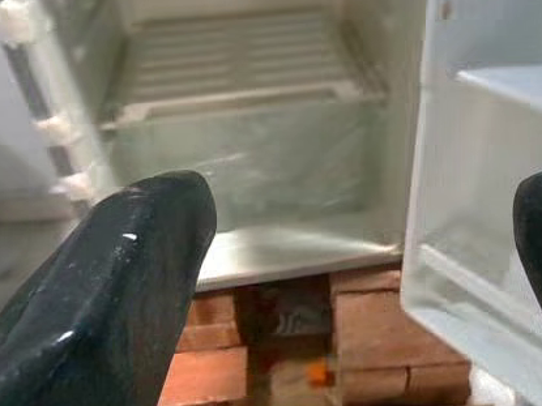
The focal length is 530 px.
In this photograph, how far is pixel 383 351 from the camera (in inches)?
30.76

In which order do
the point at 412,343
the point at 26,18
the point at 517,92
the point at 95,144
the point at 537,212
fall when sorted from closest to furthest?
the point at 537,212
the point at 517,92
the point at 26,18
the point at 95,144
the point at 412,343

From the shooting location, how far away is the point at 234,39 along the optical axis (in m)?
0.82

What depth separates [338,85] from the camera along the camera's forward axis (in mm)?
718

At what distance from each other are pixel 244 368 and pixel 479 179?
55.2 centimetres

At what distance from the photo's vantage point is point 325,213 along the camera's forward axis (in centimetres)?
85.4

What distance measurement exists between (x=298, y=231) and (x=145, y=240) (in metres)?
0.77

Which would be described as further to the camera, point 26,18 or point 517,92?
point 26,18

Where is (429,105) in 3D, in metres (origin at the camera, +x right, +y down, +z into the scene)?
(0.142, -0.088, 0.464)

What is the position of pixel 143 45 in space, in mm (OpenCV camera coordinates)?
(-196, -240, 810)

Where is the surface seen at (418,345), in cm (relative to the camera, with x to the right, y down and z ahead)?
(21.7, 21.2, 77.8)

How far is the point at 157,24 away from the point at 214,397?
1.992 ft

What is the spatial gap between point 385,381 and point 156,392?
78.4 cm

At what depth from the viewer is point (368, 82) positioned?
0.73m

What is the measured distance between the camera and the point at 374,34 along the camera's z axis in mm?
740

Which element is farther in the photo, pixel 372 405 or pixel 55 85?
pixel 372 405

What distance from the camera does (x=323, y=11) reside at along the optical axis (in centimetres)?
88.0

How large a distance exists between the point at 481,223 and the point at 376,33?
34.2cm

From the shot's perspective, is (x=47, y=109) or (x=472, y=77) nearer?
(x=472, y=77)

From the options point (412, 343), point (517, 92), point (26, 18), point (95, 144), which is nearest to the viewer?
point (517, 92)

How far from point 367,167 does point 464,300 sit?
0.27 m

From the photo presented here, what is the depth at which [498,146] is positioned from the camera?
45.9 cm

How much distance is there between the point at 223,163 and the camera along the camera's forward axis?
0.78 m
